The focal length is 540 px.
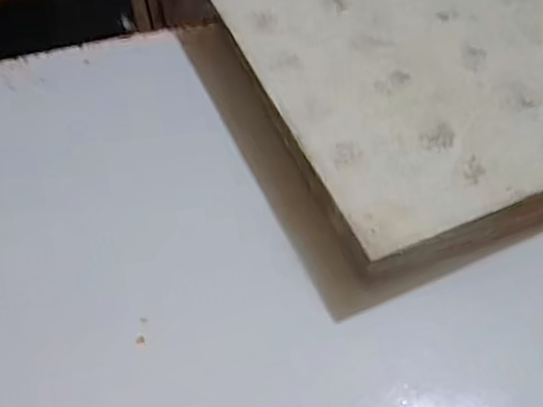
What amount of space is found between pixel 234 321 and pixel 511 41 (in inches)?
24.21

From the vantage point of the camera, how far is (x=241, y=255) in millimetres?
950

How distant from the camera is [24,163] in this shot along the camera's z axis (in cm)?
88.6

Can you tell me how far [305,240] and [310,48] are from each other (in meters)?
0.262

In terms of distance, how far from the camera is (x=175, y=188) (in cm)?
95.1

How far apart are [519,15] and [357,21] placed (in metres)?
0.251

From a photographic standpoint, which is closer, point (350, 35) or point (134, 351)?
point (350, 35)

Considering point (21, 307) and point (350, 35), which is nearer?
point (350, 35)

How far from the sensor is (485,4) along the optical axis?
0.824m

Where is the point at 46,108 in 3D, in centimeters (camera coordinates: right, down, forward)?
(-34.7, -14.3, 91.0)

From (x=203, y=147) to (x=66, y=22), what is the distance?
1.128ft

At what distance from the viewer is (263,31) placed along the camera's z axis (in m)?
0.780

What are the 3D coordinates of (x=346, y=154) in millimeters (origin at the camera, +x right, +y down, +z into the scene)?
(91, -57, 650)

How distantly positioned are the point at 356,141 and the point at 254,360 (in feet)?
1.446

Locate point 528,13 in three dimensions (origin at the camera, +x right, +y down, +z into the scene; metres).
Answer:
(0.389, -0.284, 0.812)

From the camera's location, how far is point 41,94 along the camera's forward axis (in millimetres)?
918

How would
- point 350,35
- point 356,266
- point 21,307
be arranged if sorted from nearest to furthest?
point 356,266 < point 350,35 < point 21,307

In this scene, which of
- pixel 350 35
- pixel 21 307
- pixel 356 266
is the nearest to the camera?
pixel 356 266

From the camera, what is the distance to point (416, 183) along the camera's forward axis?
61.3cm

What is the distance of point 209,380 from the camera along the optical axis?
2.985ft

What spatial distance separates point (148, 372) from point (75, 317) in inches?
5.80

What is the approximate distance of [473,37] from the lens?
0.770m

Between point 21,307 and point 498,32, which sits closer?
point 498,32
